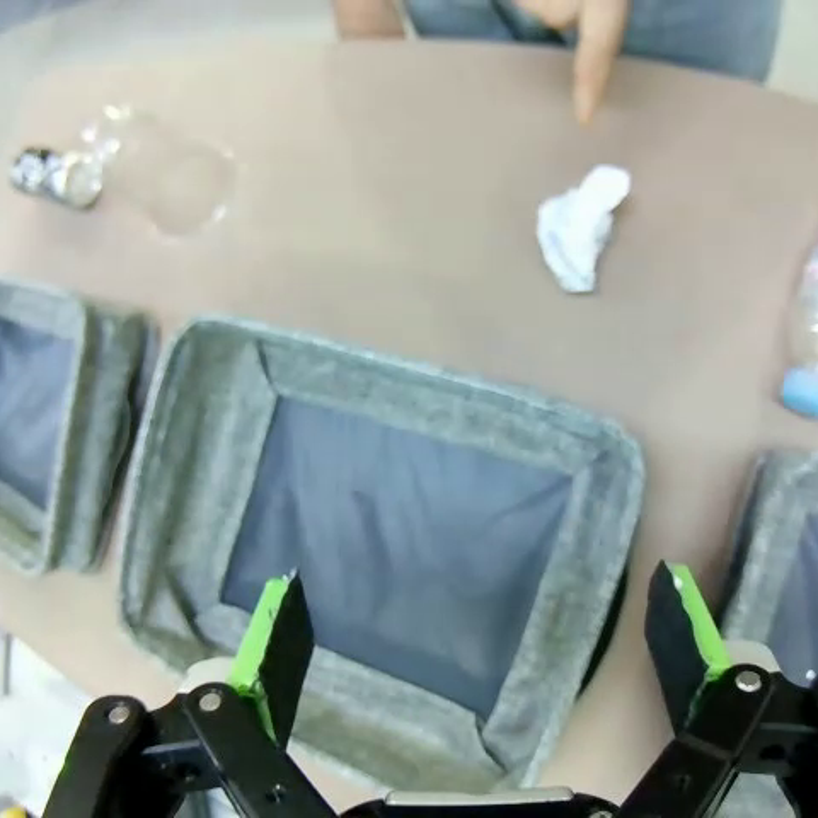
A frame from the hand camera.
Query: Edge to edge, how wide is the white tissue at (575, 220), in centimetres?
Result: 4.4
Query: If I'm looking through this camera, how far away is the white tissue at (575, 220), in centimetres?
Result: 33.7
